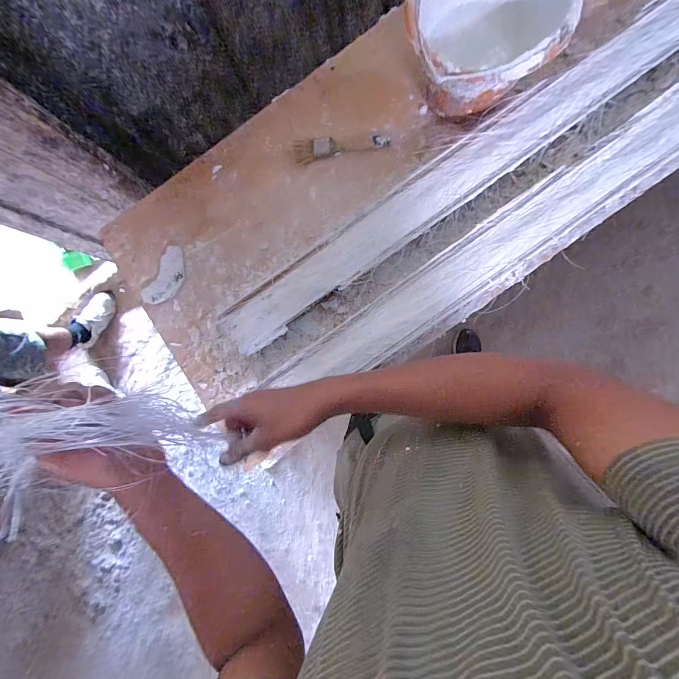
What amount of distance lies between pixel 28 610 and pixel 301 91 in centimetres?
243.8

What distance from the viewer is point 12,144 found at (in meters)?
0.71

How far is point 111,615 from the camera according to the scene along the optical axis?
5.012ft

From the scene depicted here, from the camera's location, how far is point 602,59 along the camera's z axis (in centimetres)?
61.6

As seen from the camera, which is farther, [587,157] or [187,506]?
[587,157]

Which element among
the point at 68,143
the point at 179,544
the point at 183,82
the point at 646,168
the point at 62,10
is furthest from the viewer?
the point at 183,82

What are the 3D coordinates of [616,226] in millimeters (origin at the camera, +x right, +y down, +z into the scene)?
(1131, -463, 1399)

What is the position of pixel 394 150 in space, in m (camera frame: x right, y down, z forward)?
(0.112, -0.383, 0.696)

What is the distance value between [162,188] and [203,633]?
75.0 cm

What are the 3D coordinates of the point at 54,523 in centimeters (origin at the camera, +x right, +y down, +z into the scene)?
(-128.1, 82.5, 154.3)

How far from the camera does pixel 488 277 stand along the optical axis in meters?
0.62

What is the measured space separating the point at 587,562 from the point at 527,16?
74.8cm

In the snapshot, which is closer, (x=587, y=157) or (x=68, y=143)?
(x=587, y=157)

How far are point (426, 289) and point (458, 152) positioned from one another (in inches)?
10.22

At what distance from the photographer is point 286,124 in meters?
0.71

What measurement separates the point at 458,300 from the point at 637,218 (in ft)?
4.29

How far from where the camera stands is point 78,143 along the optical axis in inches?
27.82

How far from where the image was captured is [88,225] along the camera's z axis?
1.11 metres

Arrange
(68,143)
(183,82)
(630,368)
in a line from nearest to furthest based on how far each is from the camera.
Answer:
(68,143) → (183,82) → (630,368)

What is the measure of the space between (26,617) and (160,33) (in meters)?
2.46

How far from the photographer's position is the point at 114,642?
4.944 ft

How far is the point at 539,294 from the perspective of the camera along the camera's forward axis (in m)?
1.47

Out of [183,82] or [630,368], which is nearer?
[183,82]
